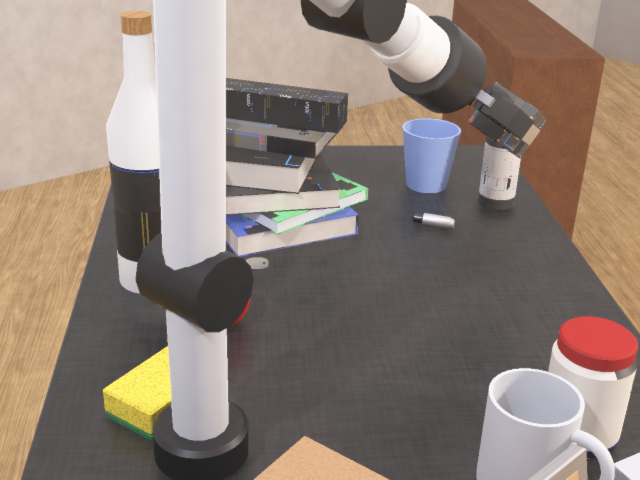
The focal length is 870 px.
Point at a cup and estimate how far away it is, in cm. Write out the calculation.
Location: (429, 153)
Opposite edges: (431, 119), (431, 192)
Apparent size = 192 - 119 = 73 px
Physical size ≈ 10.9 cm
Depth = focal length · physical size / apparent size = 870 · 10.9 / 73 = 129.9 cm
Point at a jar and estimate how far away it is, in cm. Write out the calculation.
Location: (597, 373)
Opposite edges: (548, 371), (630, 391)
Apparent size = √((630 - 548)² + (391 - 371)²) = 84 px
Physical size ≈ 6.7 cm
Depth = focal length · physical size / apparent size = 870 · 6.7 / 84 = 69.4 cm
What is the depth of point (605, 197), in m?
3.106
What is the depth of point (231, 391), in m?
0.821
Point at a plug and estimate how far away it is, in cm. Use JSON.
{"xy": [434, 220], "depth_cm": 113.1}
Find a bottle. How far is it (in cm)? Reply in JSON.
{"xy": [135, 148], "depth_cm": 89.0}
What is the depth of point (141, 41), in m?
0.864
